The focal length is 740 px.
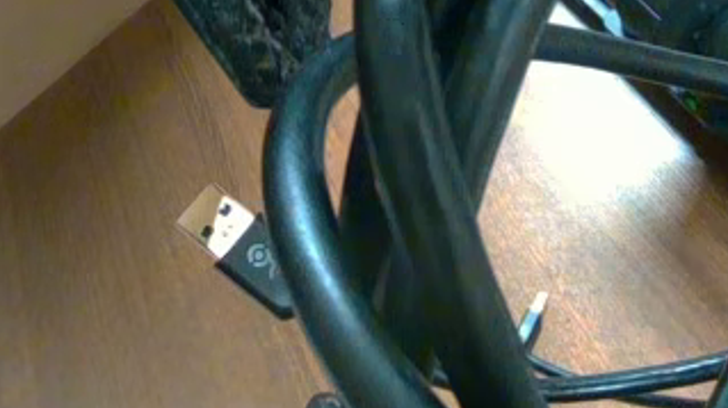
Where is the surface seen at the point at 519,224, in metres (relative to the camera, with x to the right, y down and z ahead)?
(0.112, 0.014, 0.534)

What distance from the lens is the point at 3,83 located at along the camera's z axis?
0.899 m

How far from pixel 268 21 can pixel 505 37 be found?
7.8 cm

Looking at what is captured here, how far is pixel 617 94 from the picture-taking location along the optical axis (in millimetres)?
537

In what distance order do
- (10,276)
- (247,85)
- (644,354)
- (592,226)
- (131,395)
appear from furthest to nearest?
(10,276) → (131,395) → (592,226) → (644,354) → (247,85)

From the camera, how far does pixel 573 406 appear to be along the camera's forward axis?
46.4cm

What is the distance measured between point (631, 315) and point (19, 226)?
66.2 cm

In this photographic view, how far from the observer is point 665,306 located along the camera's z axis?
46.1cm

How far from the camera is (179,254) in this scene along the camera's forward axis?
2.259 ft

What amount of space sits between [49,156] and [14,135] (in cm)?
8.8

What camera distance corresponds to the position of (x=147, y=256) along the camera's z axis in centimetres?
71.1

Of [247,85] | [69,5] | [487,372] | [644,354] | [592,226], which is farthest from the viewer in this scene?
[69,5]

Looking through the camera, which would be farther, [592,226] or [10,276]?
[10,276]

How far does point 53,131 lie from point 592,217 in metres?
0.645

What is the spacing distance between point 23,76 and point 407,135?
0.950 metres

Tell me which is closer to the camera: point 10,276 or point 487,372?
point 487,372

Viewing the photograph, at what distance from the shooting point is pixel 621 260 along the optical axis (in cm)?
48.7

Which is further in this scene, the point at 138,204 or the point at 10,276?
the point at 10,276

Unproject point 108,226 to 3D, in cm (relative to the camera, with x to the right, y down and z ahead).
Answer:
(-25.8, 2.2, 75.5)

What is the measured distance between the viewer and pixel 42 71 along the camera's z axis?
0.905 meters

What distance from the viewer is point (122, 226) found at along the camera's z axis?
29.35 inches

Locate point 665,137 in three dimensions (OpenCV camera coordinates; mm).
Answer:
(208, -46, 506)

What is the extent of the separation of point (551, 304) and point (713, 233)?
0.112 meters
